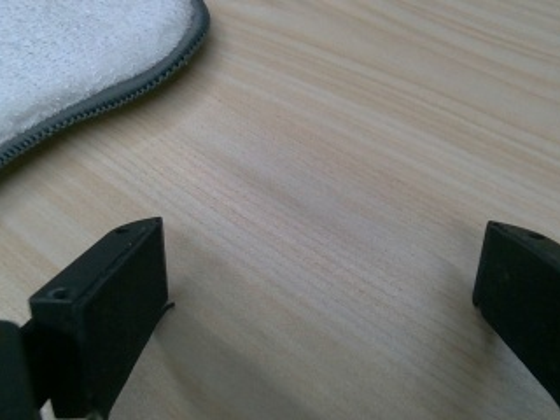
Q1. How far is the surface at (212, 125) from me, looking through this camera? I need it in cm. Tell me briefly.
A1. The estimated depth of the surface at (212, 125) from the camera is 13.0 cm.

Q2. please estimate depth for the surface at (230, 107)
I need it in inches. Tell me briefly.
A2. From where the picture was taken, the surface at (230, 107) is about 5.3 in away.

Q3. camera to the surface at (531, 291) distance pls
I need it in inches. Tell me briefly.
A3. The estimated depth of the surface at (531, 291) from the camera is 2.8 in.

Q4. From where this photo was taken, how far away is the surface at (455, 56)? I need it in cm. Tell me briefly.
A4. From where the picture was taken, the surface at (455, 56) is about 14.6 cm away.

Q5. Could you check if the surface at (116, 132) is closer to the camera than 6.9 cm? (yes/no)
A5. No

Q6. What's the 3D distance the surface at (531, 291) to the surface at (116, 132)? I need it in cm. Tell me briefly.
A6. The real-world distance between the surface at (531, 291) and the surface at (116, 132) is approximately 12.5 cm.

